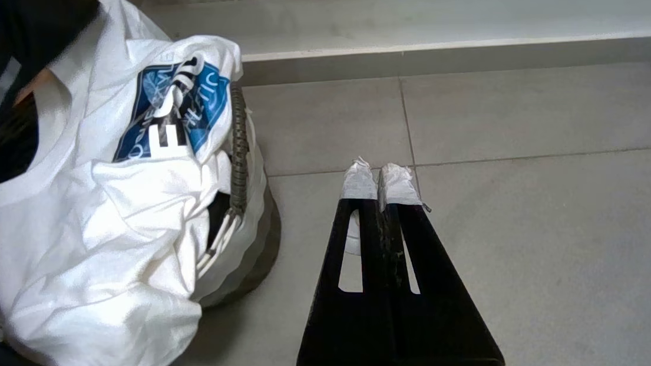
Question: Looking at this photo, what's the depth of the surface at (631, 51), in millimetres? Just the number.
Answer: 818

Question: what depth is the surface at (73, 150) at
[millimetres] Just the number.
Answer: 428

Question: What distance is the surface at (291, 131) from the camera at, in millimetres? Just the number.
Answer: 831

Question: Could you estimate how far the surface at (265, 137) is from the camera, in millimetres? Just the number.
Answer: 824

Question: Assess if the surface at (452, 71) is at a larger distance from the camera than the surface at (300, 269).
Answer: Yes.

